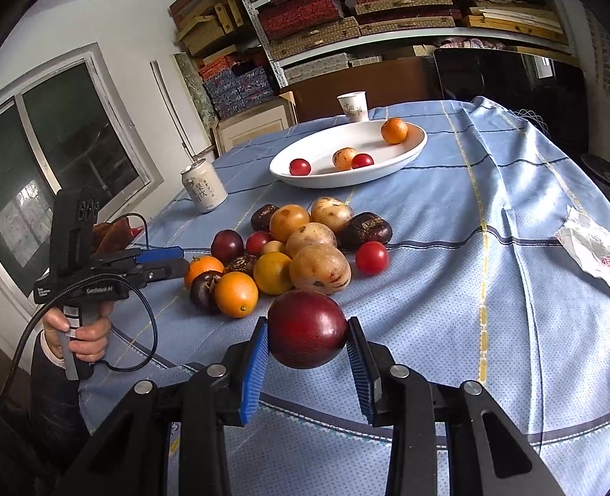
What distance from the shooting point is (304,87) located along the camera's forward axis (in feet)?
4.240

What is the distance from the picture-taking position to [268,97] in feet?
4.818

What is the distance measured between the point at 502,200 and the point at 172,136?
1758 mm

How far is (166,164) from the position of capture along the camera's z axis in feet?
4.550

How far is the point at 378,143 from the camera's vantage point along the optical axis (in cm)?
41.2

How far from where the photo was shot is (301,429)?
0.365 feet

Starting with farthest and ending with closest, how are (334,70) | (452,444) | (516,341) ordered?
(334,70) > (516,341) > (452,444)

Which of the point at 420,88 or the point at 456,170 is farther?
the point at 420,88

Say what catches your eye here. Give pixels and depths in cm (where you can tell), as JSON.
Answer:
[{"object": "white plate", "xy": [328, 150]}, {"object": "dark red plum", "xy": [308, 329], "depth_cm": 10.6}, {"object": "counter", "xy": [491, 268], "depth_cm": 15.5}]

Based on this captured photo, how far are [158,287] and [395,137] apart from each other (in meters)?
0.429

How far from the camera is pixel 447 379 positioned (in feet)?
0.365

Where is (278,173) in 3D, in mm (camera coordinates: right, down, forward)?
(-38, -107, 348)

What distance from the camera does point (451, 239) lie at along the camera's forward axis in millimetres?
198

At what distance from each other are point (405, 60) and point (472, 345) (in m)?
1.429

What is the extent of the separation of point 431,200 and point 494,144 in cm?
22.2

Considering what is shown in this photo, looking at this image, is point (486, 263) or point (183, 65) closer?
point (486, 263)

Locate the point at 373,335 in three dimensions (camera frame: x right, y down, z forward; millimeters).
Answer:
(44, 57, 153)

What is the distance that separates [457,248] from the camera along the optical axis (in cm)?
18.7
